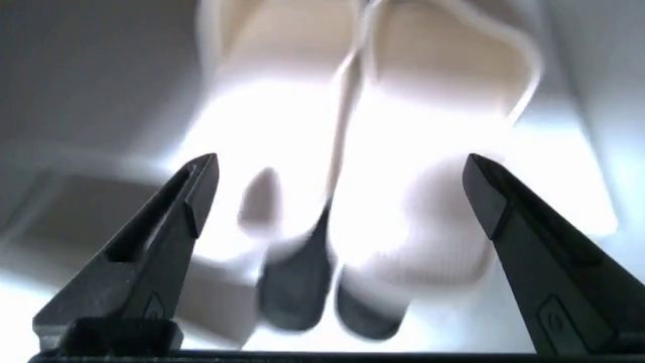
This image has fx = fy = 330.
Distance of the surface at (225, 338) from camera < 590 millimetres?
=> yep
How far is the surface at (217, 311) from where the picture was taken? In mm, please. Number only.
=> 355
